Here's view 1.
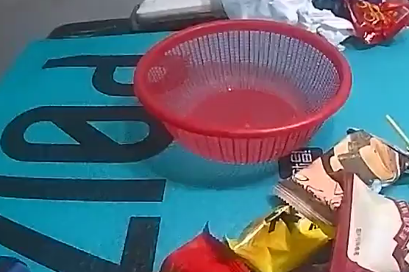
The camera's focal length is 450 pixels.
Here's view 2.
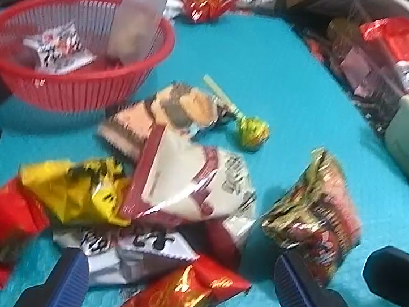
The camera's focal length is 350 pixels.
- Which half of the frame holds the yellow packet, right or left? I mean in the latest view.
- left
